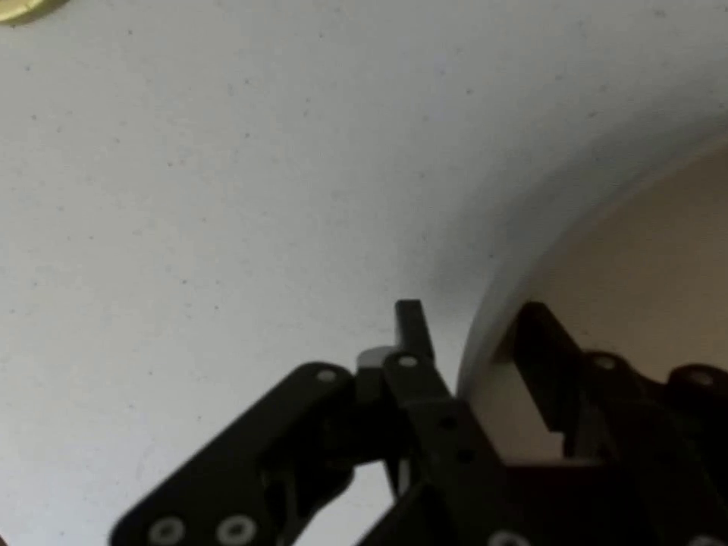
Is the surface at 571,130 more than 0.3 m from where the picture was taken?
Nope

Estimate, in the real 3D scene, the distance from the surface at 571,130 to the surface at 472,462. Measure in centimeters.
Measured point to point, the surface at 571,130 and the surface at 472,462 are 11.4 cm apart.

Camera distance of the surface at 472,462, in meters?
From where the picture was taken, the surface at 472,462 is about 0.086 m away.

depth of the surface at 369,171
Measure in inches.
In this image, the depth of the surface at 369,171 is roughly 6.7 in.

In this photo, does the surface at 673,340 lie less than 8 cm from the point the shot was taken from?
Nope

